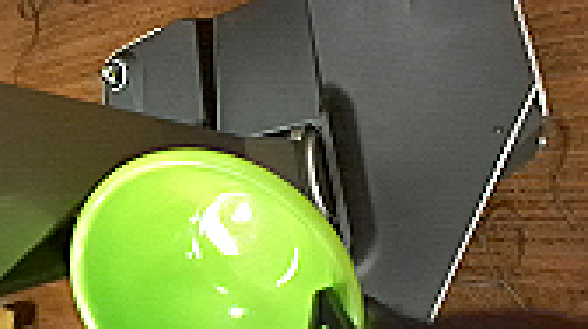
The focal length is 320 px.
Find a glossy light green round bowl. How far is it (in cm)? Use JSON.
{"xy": [208, 250], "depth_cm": 16.6}
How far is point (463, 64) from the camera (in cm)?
35.6
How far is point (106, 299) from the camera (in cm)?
14.4
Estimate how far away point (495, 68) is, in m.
0.342
